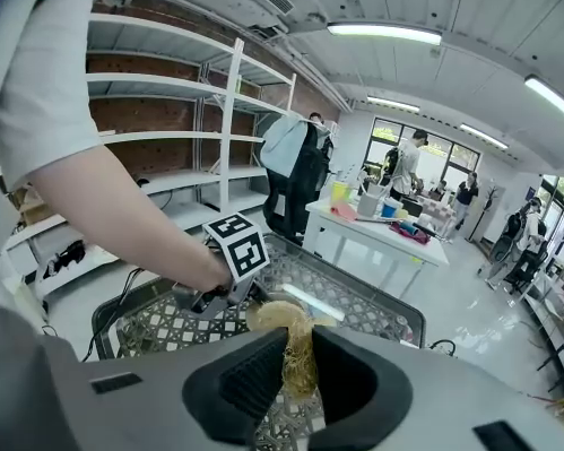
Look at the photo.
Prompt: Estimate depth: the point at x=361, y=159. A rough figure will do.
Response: 15 feet

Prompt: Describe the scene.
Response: A gripper with black fingers is above a dark, latticed plastic basket, with a tan, stringy item by its fingertips. A person's arm with a black-and-white marker at the wrist reaches in from the left. Behind are white shelves, a cluttered white table and several people in a bright room.

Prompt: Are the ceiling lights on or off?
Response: On.

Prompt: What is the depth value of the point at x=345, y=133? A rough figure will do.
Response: 15 feet

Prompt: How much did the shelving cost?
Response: Can't tell from the photo.

